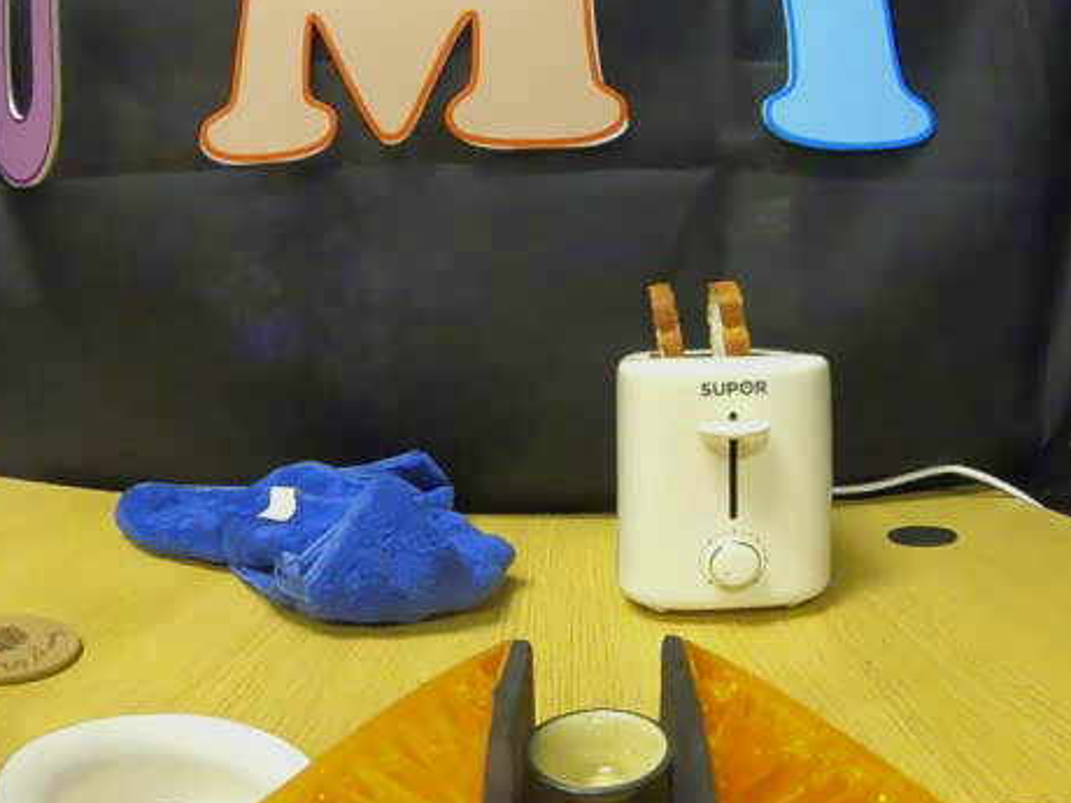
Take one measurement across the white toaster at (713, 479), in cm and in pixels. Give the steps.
True size ≈ 12.8 cm
Opposite edges: (618, 479), (830, 479)
Size in pixels = 830 − 618 = 212 px
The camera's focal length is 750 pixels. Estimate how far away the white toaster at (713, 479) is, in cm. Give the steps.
Distance from the camera = focal length × true size ÷ size in pixels = 750 × 12.8 ÷ 212 = 45.3 cm
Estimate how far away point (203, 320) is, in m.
0.622
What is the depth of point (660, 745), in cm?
10.7
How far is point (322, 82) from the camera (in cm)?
60.1
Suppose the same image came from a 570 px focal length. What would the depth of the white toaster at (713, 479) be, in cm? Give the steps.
Distance from the camera = focal length × true size ÷ size in pixels = 570 × 12.8 ÷ 212 = 34.4 cm
